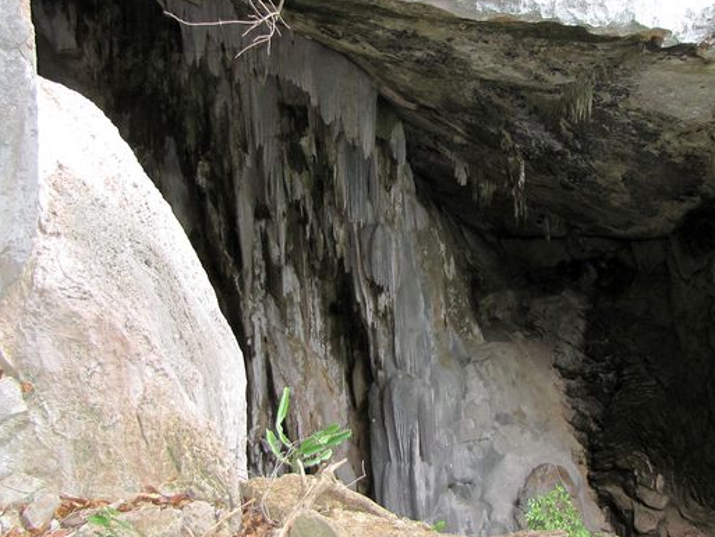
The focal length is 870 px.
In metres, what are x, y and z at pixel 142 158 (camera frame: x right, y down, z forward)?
(-2.12, -1.09, 8.77)

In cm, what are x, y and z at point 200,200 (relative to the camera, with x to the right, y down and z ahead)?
(-156, -68, 878)

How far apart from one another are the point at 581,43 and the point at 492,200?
418 cm

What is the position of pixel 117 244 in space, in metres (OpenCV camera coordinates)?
(-0.94, -0.09, 3.49)

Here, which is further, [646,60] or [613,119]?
[613,119]

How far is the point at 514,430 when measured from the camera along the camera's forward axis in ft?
33.1

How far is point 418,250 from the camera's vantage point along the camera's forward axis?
9.87 m

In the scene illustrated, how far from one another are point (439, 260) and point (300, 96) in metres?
3.02

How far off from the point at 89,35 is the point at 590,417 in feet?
24.0

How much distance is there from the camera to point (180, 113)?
28.1ft

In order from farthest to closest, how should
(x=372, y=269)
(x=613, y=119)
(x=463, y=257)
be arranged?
(x=463, y=257), (x=372, y=269), (x=613, y=119)

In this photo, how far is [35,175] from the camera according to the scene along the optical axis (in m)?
3.29

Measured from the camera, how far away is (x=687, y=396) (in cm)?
1016

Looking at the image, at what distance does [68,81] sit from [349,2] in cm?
368

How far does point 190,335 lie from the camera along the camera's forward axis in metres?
3.68

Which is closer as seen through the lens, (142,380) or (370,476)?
(142,380)

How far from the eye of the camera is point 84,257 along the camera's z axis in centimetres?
339

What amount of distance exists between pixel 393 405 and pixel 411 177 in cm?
248

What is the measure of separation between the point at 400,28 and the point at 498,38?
2.43 ft

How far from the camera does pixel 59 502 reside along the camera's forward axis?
313 cm

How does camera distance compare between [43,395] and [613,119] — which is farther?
[613,119]

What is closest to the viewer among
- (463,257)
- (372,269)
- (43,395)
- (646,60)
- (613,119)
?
(43,395)

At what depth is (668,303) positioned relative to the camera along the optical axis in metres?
10.4
